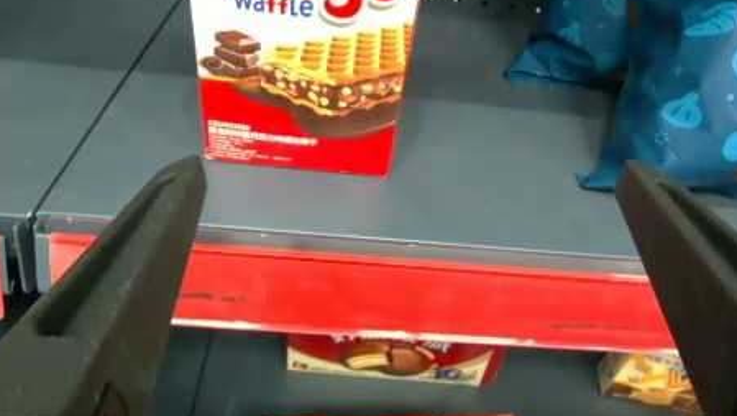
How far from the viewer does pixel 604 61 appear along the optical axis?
390 mm

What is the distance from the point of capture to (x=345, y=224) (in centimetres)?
28.0

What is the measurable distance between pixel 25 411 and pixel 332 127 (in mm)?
245

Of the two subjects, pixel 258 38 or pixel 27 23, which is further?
pixel 27 23

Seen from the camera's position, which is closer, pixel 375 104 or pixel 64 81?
pixel 375 104

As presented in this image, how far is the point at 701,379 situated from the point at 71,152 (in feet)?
1.037

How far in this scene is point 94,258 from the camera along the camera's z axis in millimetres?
89

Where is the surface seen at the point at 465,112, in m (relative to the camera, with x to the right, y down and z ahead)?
(0.068, -0.067, 0.377)

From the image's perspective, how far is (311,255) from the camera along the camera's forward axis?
270 millimetres

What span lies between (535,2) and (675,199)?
1.491ft

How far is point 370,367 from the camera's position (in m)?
0.702

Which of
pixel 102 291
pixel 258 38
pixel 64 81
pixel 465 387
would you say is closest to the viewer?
pixel 102 291

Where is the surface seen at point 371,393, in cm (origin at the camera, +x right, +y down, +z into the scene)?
(0.4, 23.9, 69.7)

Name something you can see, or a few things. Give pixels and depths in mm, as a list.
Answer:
- red edge strip (396,300): 282 mm

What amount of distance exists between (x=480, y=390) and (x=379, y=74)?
1.821 feet

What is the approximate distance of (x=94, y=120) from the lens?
0.328m

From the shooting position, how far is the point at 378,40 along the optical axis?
0.862 feet

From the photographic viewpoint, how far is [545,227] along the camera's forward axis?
29.6 centimetres
